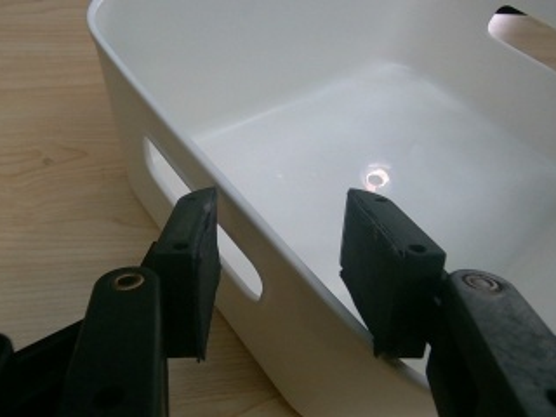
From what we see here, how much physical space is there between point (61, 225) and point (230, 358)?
10.9cm

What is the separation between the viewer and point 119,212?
195 millimetres

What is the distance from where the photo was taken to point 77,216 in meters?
0.19

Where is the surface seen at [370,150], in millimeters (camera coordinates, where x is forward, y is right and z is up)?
(260, 62, 39)

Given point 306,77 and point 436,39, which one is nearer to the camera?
point 306,77

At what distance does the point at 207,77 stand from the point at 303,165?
0.258ft

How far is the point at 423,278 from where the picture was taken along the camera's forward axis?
74 millimetres

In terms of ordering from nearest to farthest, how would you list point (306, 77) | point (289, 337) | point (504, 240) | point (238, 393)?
point (289, 337) → point (238, 393) → point (504, 240) → point (306, 77)

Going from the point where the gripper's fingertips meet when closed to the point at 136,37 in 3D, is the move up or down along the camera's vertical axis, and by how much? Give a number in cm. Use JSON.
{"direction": "up", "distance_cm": 9.0}

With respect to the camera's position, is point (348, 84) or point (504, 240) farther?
point (348, 84)

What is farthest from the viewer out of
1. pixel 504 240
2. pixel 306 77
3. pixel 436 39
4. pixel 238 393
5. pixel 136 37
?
pixel 436 39

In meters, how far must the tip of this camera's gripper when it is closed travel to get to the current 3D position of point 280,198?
0.11

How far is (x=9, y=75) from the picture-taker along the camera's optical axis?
0.24 meters

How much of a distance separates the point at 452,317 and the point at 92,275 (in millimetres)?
158

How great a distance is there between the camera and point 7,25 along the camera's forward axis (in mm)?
279

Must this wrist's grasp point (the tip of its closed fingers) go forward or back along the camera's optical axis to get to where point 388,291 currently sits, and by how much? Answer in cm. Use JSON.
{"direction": "back", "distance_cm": 3.6}

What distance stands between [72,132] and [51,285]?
0.10 meters

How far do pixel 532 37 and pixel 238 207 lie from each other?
46.7 cm

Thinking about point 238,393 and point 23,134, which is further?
point 23,134

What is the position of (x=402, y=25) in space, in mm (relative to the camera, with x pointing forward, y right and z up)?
(307, 98, 146)

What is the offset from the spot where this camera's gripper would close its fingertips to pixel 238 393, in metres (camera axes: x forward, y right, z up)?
(0.040, -0.016, -0.068)

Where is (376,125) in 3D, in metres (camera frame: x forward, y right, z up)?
(0.276, 0.069, 0.059)

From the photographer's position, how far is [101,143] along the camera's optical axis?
0.22 meters

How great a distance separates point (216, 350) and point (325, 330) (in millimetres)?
86

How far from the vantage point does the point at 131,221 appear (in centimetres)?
19.3

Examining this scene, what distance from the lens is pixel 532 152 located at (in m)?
0.29

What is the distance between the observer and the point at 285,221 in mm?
212
